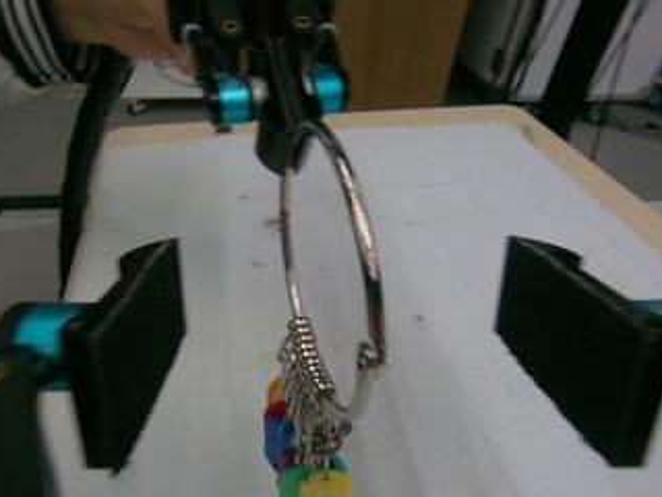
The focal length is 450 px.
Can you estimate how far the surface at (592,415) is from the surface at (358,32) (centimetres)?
approximately 196.3 centimetres
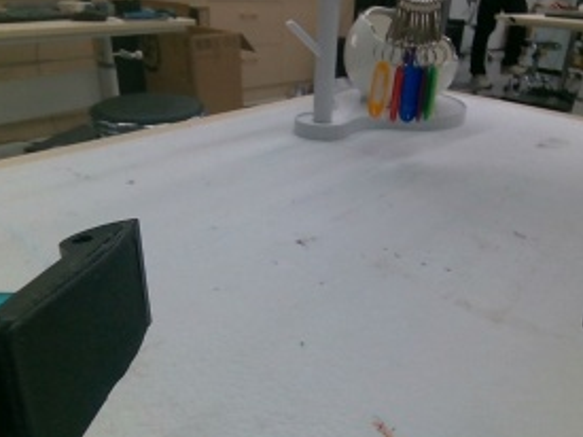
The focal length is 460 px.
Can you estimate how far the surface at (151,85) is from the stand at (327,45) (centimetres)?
approximately 208.9 centimetres
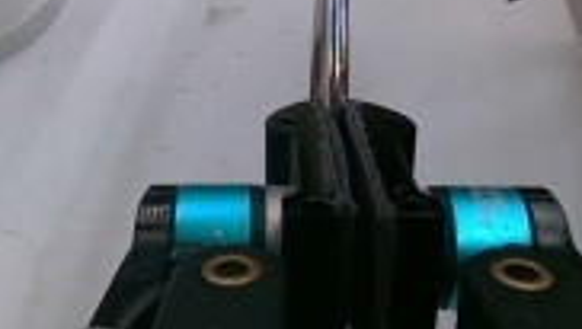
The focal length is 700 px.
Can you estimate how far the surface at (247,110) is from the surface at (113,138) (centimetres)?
approximately 7.1 centimetres
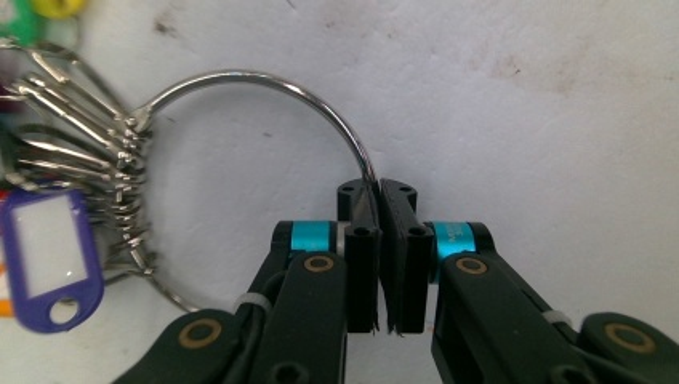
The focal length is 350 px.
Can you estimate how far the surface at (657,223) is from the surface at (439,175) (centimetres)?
approximately 7.0 centimetres
